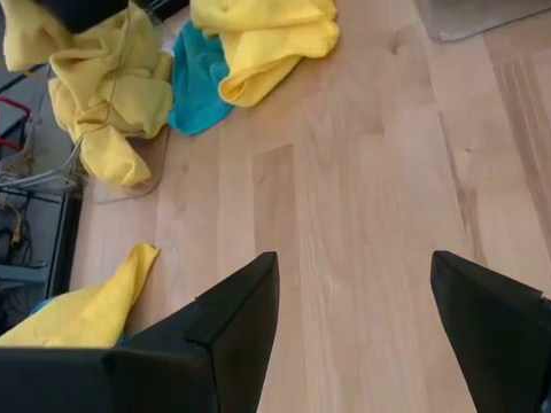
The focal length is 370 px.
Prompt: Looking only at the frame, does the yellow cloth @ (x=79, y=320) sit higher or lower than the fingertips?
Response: lower

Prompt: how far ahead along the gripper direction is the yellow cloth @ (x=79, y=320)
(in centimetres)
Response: about 21.4 centimetres

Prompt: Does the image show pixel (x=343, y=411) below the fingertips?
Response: yes

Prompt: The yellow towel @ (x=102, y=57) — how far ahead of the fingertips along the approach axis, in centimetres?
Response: about 35.0 centimetres

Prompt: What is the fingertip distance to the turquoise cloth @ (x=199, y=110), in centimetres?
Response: about 39.0 centimetres

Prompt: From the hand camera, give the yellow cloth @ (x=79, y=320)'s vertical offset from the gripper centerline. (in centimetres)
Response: 17.6 centimetres down

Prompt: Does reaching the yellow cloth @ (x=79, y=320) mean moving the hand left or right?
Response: left

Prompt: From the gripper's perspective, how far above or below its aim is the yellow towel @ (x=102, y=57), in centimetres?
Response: 7.5 centimetres up

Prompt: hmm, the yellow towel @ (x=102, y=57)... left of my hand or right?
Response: left

